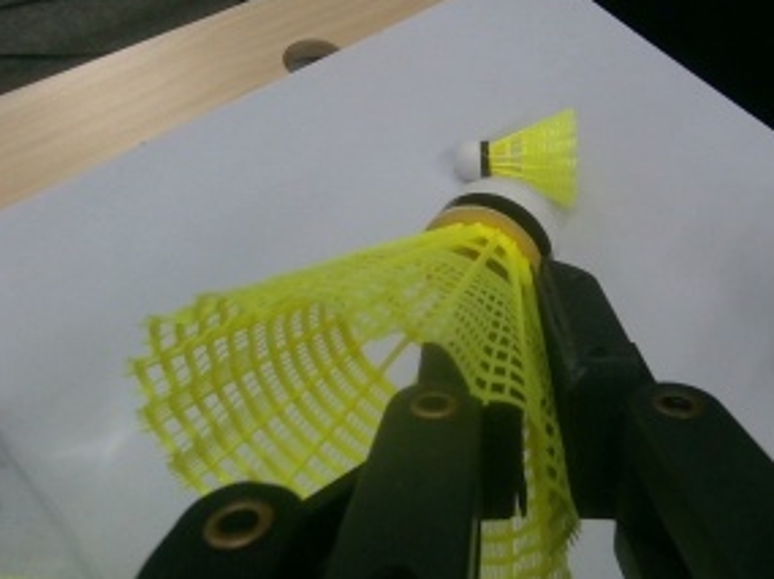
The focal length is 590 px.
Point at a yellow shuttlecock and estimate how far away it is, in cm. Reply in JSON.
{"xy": [530, 156], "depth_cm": 38.1}
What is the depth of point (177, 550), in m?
0.05
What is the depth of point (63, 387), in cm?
28.7
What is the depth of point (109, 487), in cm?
27.0
